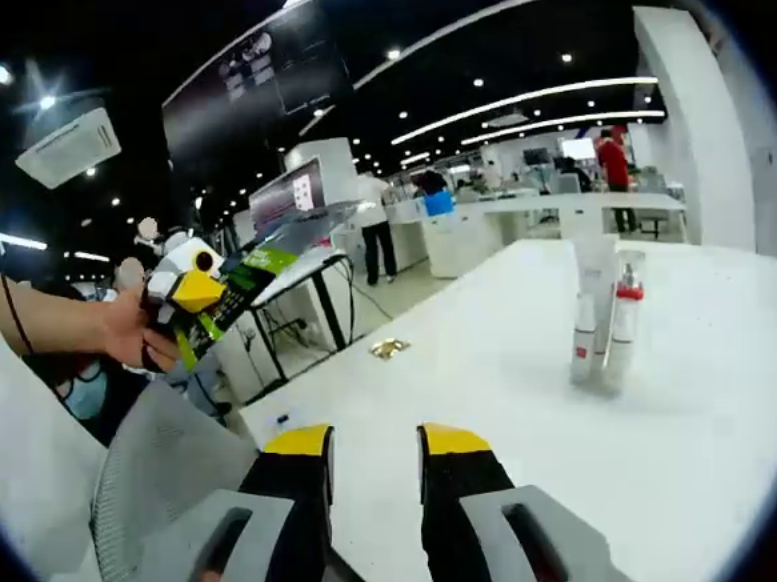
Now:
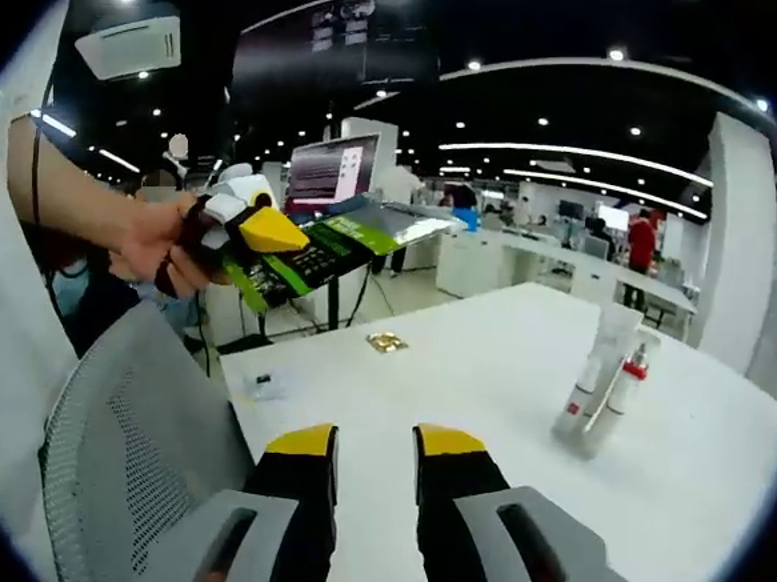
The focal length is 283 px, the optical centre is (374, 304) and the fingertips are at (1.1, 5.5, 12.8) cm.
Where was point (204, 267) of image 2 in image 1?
[172, 339]
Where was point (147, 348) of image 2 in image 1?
[166, 423]
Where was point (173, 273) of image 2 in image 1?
[153, 353]
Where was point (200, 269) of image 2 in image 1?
[172, 342]
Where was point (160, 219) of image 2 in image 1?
[125, 310]
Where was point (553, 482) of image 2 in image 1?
[582, 430]
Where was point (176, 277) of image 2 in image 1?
[157, 356]
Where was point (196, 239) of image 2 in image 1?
[154, 318]
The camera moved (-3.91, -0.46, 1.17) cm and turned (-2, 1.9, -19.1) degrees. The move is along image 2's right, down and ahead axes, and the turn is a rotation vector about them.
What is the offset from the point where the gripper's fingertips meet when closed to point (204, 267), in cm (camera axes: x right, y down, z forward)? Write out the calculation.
Same point in image 1: (172, 339)
Lens distortion: too large to triangulate
Depth ≈ 22.6 cm
Right of the camera ≈ -15.7 cm
Down from the camera ≈ -3.5 cm
Offset = (right, down, depth) - fingertips = (-15.7, -3.5, 22.6) - (1.1, 5.5, 12.8) = (-16.8, -9.0, 9.8) cm
Between the fingers? no
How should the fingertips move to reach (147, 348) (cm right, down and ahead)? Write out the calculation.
Same point in image 1: (166, 423)
Lens distortion: too large to triangulate
Depth ≈ 21.3 cm
Right of the camera ≈ -22.8 cm
Down from the camera ≈ 4.4 cm
Offset = (right, down, depth) - fingertips = (-22.8, 4.4, 21.3) - (1.1, 5.5, 12.8) = (-23.9, -1.1, 8.5) cm
Between the fingers? no
